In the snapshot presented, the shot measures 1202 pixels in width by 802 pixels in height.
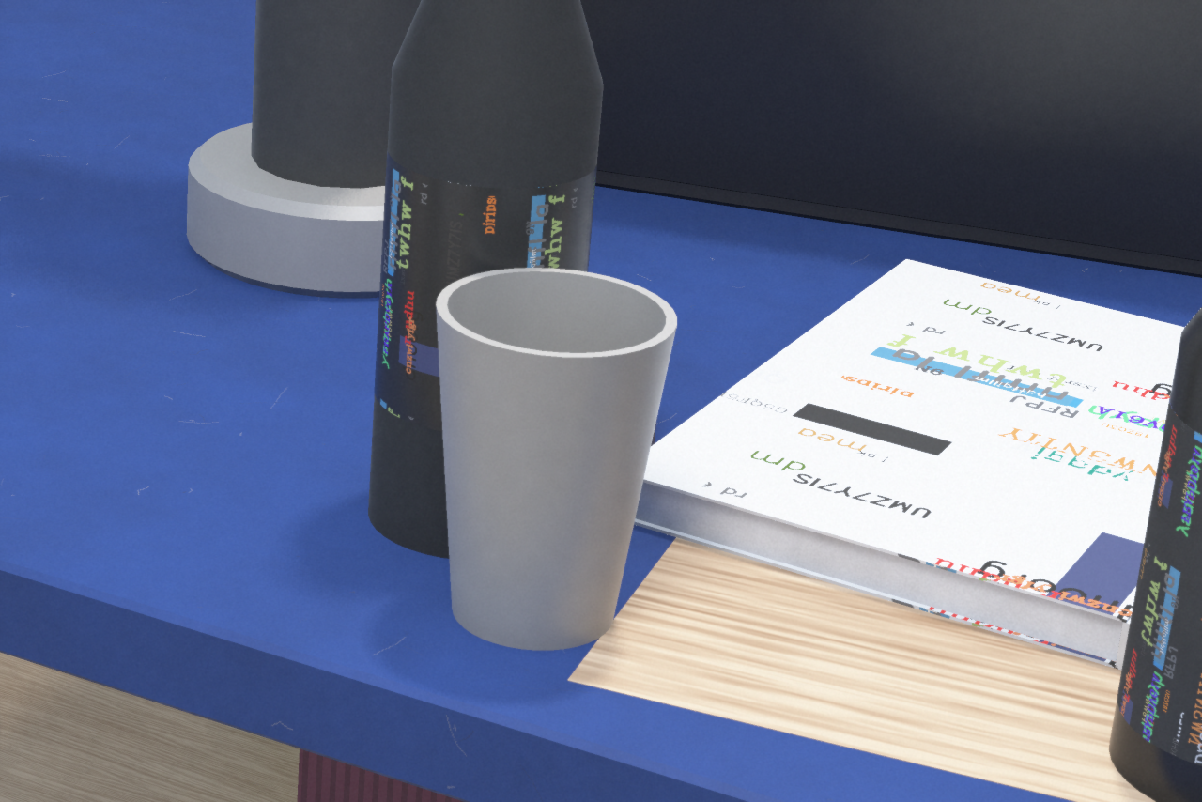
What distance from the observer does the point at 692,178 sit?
3.678 ft

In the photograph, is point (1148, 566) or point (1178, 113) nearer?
point (1148, 566)

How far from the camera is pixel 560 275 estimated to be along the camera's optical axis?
0.78 metres

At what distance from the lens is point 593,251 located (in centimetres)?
106.4

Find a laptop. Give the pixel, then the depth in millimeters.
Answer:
(918, 116), 1080 millimeters

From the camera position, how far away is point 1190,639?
69.8 cm

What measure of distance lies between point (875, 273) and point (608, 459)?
0.35 metres

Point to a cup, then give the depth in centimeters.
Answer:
(546,445), 73.4 centimeters

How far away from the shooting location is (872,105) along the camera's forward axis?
1.08 m

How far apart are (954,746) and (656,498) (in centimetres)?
14.3

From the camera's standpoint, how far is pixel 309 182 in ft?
3.29

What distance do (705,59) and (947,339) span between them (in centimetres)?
18.4

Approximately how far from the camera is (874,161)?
3.596 feet

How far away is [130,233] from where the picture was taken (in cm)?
104.1

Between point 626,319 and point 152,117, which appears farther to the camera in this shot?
point 152,117

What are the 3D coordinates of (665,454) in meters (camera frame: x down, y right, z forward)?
(0.016, 0.020, 0.856)

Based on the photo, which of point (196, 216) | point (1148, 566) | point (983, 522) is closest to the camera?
point (1148, 566)

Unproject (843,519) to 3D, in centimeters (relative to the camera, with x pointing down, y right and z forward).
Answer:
(3.5, 7.2, 82.3)

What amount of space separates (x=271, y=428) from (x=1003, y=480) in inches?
9.11
